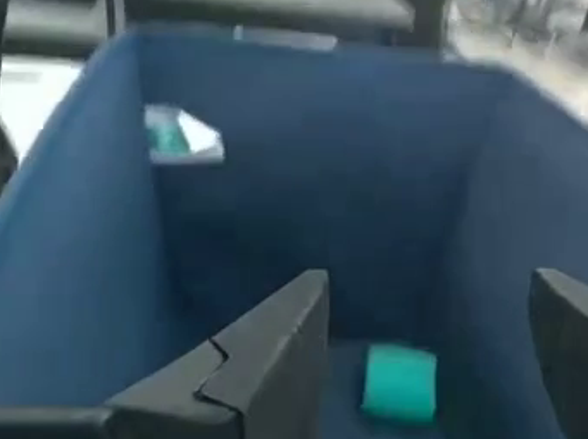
[request] the green tape roll at pixel 399,386, width
I need it in centimetres. Number only.
[reply] 5.1
[request] If I'm looking through this camera, how far away is the green tape roll at pixel 399,386? I need it in centimetres. Number only.
[reply] 40.8
